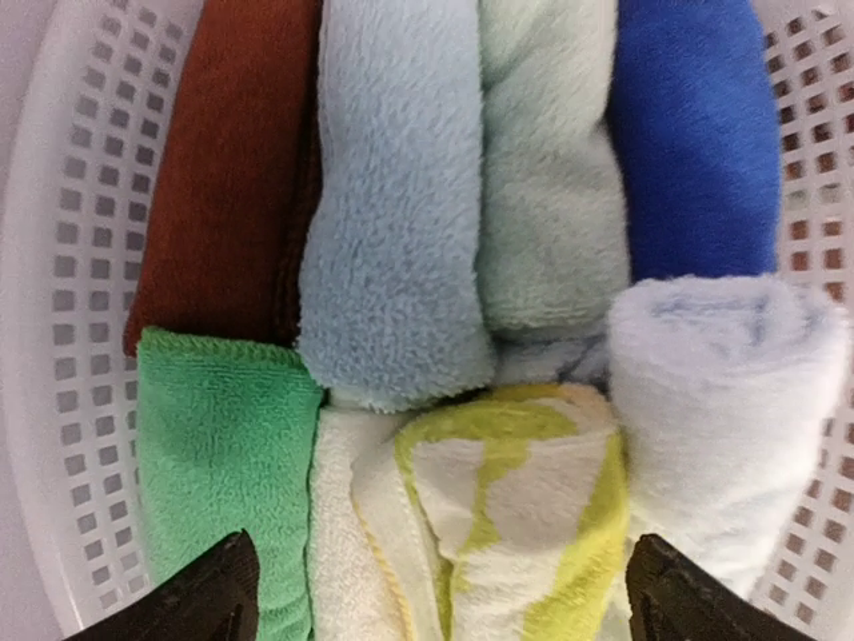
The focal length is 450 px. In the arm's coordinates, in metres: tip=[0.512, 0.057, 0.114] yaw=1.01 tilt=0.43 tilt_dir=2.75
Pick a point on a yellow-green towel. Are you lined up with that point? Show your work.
Yellow-green towel: pixel (494, 506)
Going straight down, the gripper lands at: (446, 548)
Gap right in the image ~ 0.011 m
Gap up in the image ~ 0.014 m
Image right, in the arm's axes = (cos(yaw), sin(yaw)) = (cos(1.01), sin(1.01)) = (0.532, 0.847)
Image up, in the arm's axes = (-sin(yaw), cos(yaw)) = (-0.847, 0.532)
Move = gap right * image right + gap up * image up = 0.011 * (0.532, 0.847) + 0.014 * (-0.847, 0.532) = (-0.006, 0.017) m
Goal = tip + move = (0.512, 0.057) + (-0.006, 0.017) = (0.506, 0.074) m
Distance to move = sqrt((-0.006)**2 + 0.017**2) = 0.018 m
Lined up (within 0.02 m)? 0.018 < 0.02, so yes
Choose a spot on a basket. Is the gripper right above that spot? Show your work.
Basket: pixel (94, 126)
Going straight down, the gripper lands at: (446, 548)
Gap right in the image ~ -0.115 m
Gap up in the image ~ 0.121 m
Image right, in the arm's axes = (cos(yaw), sin(yaw)) = (cos(1.01), sin(1.01)) = (0.532, 0.847)
Image up, in the arm's axes = (-sin(yaw), cos(yaw)) = (-0.847, 0.532)
Move = gap right * image right + gap up * image up = -0.115 * (0.532, 0.847) + 0.121 * (-0.847, 0.532) = (-0.164, -0.033) m
Goal = tip + move = (0.512, 0.057) + (-0.164, -0.033) = (0.348, 0.024) m
Distance to move = sqrt((-0.164)**2 + (-0.033)**2) = 0.167 m
Lined up (within 0.02 m)? 0.167 >= 0.02, so no
